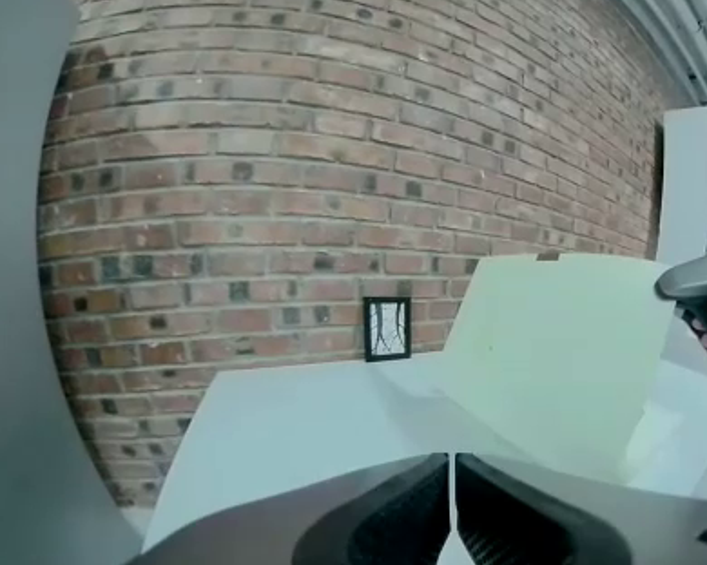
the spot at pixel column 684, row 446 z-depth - 17.7 centimeters
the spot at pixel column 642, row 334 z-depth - 14.4 centimeters
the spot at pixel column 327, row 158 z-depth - 58.9 centimeters
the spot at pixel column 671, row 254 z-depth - 74.4 centimeters
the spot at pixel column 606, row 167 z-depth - 75.6 centimeters
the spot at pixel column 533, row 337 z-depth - 24.2 centimeters
